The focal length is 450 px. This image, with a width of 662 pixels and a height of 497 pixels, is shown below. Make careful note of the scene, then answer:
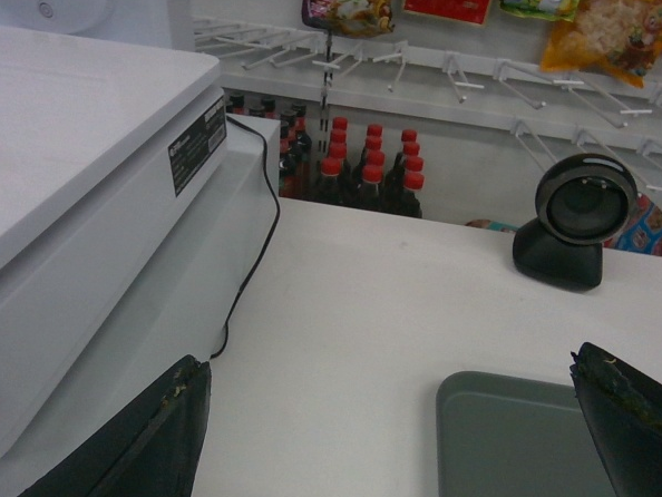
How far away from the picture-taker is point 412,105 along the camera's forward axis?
91.7 centimetres

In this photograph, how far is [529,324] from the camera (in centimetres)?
42.3

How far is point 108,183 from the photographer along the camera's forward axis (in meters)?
0.211

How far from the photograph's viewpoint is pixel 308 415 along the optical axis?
32.2 centimetres

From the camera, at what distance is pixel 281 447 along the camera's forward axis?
301mm

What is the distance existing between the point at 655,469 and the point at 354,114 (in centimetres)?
92.9

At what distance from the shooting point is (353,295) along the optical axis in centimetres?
43.4

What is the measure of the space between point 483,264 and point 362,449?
27.4cm

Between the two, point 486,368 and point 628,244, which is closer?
point 486,368

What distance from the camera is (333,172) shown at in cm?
74.4

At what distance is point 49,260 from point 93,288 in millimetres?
33

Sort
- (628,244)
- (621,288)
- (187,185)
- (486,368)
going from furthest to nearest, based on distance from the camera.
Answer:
1. (628,244)
2. (621,288)
3. (486,368)
4. (187,185)

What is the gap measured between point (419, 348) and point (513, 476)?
12.5 centimetres

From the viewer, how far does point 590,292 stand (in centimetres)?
47.4

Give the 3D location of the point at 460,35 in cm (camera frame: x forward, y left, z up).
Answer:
(83.1, -24.0, 39.5)

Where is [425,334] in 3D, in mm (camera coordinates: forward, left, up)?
(399, -85, -78)

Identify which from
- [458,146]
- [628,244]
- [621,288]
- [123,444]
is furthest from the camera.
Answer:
[458,146]

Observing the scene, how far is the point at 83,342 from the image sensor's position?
196mm

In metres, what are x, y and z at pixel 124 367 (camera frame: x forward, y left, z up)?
(0.210, 0.096, -0.055)

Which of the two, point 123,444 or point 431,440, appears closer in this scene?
point 123,444

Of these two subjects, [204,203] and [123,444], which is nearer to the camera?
[123,444]

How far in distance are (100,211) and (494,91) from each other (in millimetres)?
854

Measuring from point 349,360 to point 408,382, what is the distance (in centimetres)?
5.1
